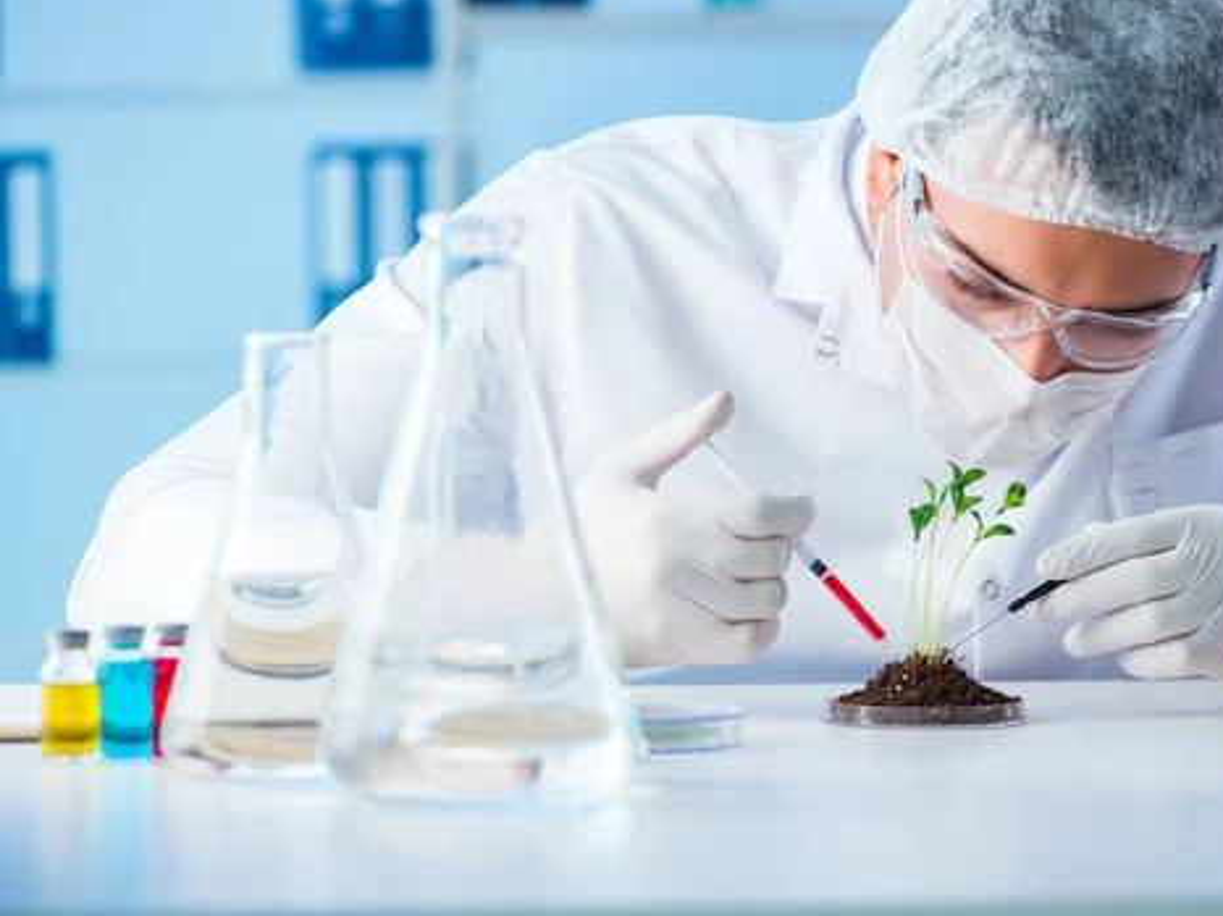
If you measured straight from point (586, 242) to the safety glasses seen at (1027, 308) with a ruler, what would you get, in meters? Somewhere around 0.348m.
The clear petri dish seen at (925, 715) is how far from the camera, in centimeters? Somewhere near 133.6cm.
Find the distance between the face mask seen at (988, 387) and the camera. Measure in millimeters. That's 1666mm.
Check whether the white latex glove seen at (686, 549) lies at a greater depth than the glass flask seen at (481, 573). yes
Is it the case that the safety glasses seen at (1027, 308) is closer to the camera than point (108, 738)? no
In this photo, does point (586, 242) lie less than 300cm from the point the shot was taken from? yes
